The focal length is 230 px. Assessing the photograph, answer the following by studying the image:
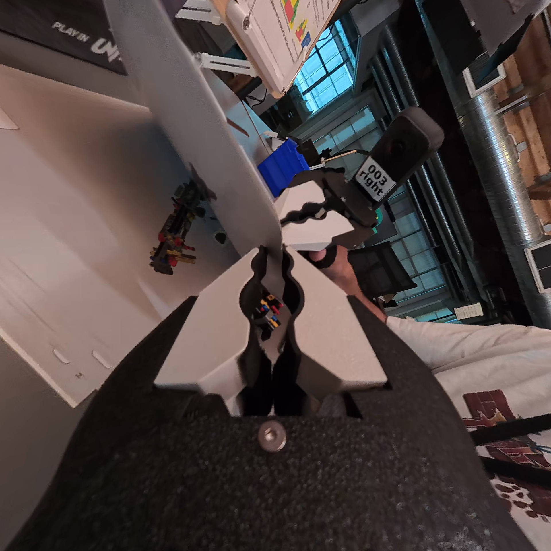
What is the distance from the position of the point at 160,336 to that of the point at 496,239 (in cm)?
587.4

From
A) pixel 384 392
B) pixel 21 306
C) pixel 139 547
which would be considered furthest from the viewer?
pixel 21 306

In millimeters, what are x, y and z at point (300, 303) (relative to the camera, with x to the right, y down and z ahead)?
(10, 11, 94)

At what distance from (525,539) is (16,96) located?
0.919ft

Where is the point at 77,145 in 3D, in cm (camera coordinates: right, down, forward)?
(-14.3, -9.4, 16.7)

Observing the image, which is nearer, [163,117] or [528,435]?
[163,117]

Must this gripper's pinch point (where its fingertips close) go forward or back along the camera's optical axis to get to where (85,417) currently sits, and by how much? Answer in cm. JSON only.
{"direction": "back", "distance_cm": 9.6}

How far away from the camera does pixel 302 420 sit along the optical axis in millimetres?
52

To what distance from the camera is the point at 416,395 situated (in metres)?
0.061

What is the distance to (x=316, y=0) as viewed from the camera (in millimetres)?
397

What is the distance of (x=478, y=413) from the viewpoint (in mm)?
332

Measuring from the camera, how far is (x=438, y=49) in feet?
9.413

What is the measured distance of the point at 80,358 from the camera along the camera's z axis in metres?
0.117

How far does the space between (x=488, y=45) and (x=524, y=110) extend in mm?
4030

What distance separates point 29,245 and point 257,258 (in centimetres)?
11.7

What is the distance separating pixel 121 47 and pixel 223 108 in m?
0.484

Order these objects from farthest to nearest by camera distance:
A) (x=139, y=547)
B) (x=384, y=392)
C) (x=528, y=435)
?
(x=528, y=435)
(x=384, y=392)
(x=139, y=547)

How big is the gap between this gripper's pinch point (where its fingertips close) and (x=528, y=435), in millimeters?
403

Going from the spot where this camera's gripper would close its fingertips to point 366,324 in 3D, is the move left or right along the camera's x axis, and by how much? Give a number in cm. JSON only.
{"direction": "right", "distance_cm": 3.3}

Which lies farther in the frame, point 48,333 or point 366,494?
point 48,333

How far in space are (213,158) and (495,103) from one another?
164.71 inches

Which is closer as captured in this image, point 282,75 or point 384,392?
point 384,392

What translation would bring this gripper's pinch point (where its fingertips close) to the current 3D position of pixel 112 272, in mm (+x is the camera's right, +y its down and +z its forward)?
(-106, 13, -3)

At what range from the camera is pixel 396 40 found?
4445 mm

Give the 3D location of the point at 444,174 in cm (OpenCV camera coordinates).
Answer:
(338.5, -202.7, 463.3)

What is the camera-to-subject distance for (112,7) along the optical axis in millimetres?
120

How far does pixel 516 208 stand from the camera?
297.6cm
